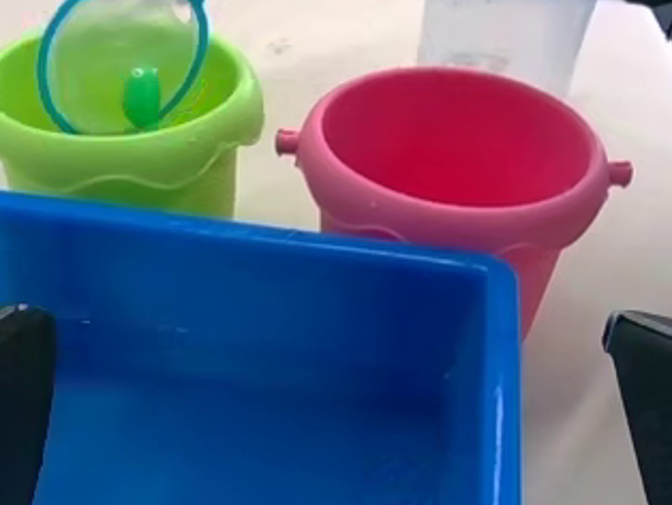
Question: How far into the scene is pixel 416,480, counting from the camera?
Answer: 292 millimetres.

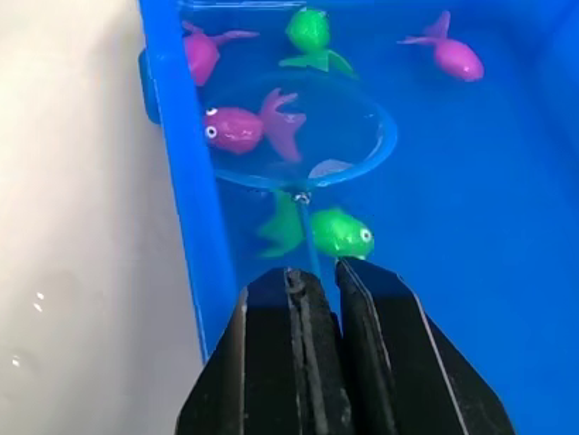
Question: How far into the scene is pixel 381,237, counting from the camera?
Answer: 191 millimetres.

